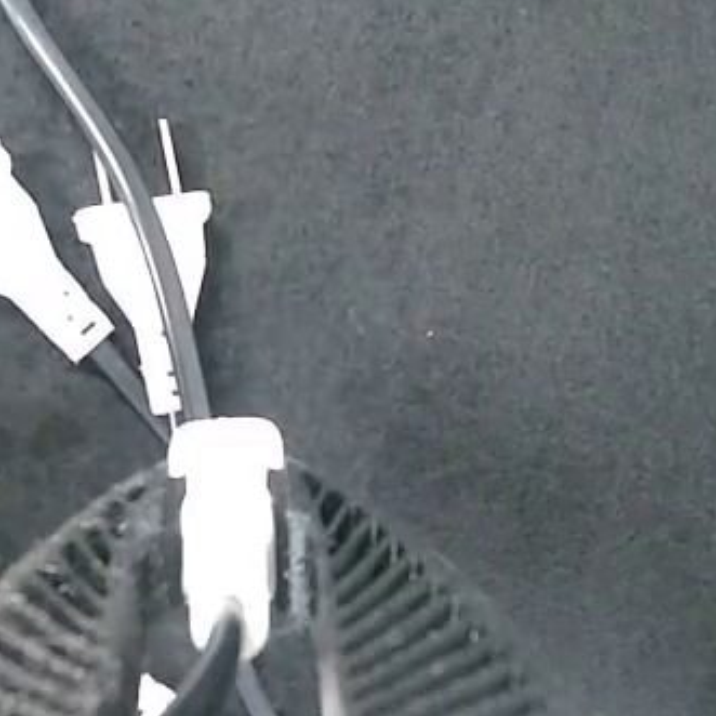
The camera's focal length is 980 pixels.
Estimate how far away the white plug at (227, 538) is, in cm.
11.8
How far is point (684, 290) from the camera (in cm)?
19.6
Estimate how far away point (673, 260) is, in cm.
19.6
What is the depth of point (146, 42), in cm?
18.4
